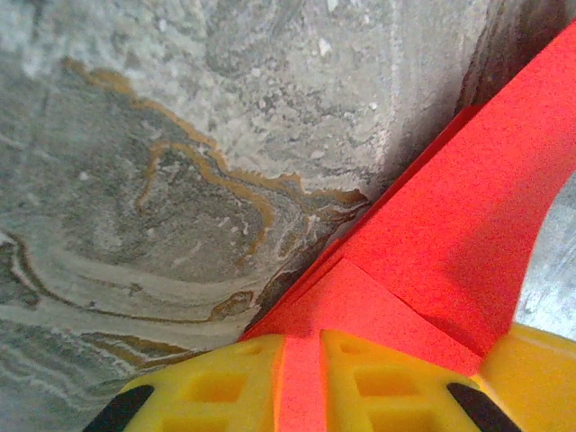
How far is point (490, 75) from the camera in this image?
88 millimetres

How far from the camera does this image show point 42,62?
0.040 metres

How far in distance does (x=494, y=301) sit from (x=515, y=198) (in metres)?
0.043

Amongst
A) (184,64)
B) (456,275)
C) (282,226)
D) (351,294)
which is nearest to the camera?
(184,64)

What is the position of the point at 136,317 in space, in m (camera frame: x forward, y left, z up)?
(0.064, 0.028, -0.018)

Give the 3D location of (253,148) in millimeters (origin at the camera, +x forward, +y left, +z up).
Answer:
(61, 7, 12)

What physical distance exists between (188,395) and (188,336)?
12mm

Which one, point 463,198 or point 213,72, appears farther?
point 463,198

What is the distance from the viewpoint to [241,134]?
58 mm

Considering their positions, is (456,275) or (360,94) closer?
(360,94)

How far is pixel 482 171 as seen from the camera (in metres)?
0.099

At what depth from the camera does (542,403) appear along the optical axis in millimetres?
92

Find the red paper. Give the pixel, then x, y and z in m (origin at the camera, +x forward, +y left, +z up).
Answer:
(450,234), at (0.106, -0.048, -0.005)

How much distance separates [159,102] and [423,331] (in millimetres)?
112

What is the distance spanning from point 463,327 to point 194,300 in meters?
0.107

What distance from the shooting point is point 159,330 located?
0.224 feet

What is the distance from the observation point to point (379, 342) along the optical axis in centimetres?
11.2

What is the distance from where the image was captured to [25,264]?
4.9 cm
